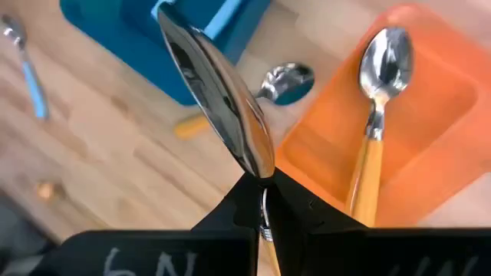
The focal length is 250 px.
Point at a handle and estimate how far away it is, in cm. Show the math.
Position in the image: (365, 199)
Opposite edges: (358, 181), (379, 183)
Apparent size = √((379 - 358)² + (183 - 181)²) = 21 px
Real size ≈ 1.9 cm
Distance from the camera = focal length · real size / apparent size = 250 · 1.9 / 21 = 22.6 cm
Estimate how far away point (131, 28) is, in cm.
30.7
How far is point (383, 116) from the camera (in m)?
0.231
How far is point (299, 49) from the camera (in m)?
0.253
